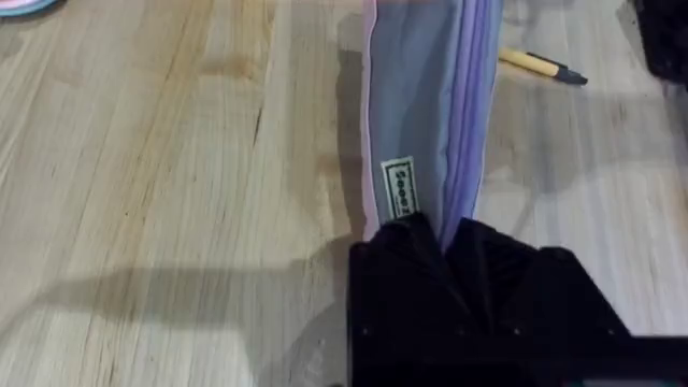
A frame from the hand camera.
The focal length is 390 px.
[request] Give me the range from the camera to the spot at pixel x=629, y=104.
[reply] Roughly 38.5 centimeters.
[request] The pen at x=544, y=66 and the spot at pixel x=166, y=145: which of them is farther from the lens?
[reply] The pen at x=544, y=66.
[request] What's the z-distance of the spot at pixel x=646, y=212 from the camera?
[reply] Roughly 35.1 centimeters.
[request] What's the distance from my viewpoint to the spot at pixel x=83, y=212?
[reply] Roughly 23.7 centimeters.
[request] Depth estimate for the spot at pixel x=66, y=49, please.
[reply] Roughly 26.2 centimeters.
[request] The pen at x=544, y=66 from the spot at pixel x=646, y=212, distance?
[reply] Roughly 16.0 centimeters.
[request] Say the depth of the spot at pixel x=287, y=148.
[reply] Roughly 28.1 centimeters.
